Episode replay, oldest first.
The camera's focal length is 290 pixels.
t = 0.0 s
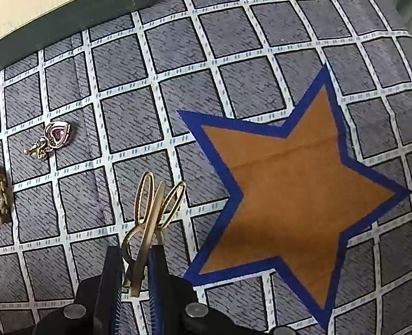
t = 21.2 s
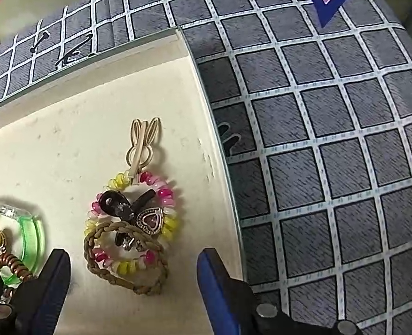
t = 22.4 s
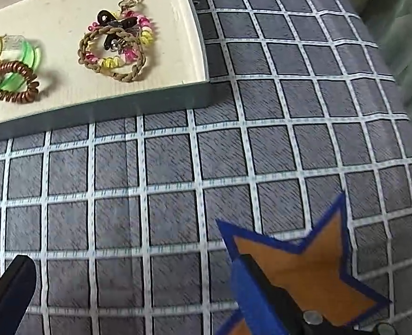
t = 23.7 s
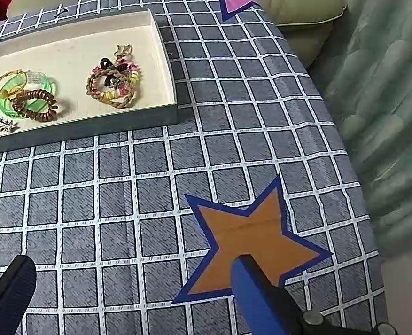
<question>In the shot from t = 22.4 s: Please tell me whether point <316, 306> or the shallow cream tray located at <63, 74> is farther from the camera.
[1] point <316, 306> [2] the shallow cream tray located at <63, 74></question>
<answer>2</answer>
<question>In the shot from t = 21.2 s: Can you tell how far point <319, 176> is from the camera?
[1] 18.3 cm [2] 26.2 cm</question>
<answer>1</answer>
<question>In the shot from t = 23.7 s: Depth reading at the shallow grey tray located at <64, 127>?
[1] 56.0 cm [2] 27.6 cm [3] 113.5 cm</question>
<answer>2</answer>
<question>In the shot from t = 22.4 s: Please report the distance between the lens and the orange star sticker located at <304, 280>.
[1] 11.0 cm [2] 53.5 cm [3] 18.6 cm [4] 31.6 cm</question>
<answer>3</answer>
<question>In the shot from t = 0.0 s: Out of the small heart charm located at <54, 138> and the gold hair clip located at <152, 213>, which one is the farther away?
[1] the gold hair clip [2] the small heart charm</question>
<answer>2</answer>
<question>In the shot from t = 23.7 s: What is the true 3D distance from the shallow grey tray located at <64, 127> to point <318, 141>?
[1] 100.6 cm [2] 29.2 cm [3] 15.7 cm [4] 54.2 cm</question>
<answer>2</answer>
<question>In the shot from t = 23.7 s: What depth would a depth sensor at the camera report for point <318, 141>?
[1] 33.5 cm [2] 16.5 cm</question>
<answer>1</answer>
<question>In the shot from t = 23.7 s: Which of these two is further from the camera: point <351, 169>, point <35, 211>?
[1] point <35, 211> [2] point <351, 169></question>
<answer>2</answer>
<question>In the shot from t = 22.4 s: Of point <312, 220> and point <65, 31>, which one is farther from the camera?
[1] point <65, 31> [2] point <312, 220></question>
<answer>1</answer>
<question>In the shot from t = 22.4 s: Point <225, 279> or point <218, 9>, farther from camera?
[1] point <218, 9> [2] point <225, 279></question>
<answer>1</answer>
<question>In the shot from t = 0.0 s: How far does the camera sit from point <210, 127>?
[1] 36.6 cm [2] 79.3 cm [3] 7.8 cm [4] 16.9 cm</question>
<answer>4</answer>
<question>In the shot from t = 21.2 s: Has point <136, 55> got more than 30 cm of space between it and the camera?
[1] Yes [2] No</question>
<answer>2</answer>
